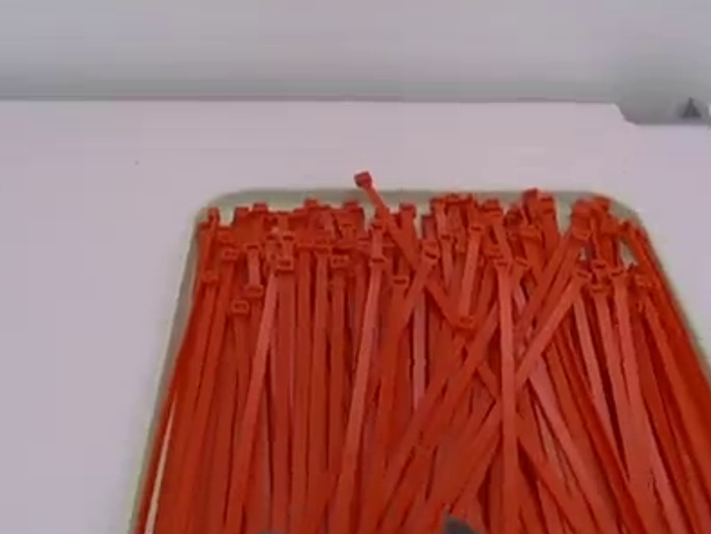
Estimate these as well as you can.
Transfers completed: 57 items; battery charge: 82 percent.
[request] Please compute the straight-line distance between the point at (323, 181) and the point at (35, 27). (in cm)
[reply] 25 cm or so.
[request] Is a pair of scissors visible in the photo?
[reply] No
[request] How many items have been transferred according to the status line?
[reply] A total of 57 items have been transferred.
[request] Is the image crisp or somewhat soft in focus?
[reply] Somewhat soft and slightly blurred
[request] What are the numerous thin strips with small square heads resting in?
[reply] A shallow, light-coloured tray
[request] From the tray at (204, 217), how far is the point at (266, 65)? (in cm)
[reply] Best guess: 18 cm.
